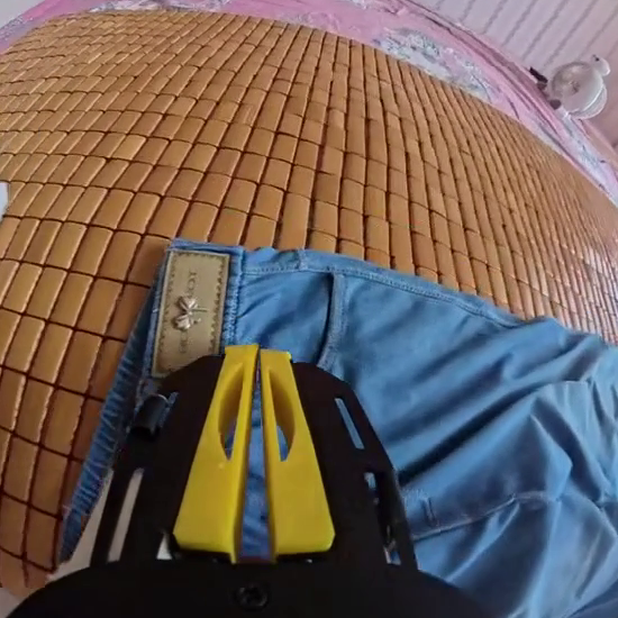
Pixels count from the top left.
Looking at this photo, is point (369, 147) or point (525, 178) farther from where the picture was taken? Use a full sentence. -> Seen from the camera, of point (369, 147) and point (525, 178) the further one is point (525, 178).
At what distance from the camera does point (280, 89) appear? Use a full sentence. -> Point (280, 89) appears at a camera distance of 0.364 meters.
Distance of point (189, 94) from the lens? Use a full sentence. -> From the lens, point (189, 94) is about 0.325 meters away.
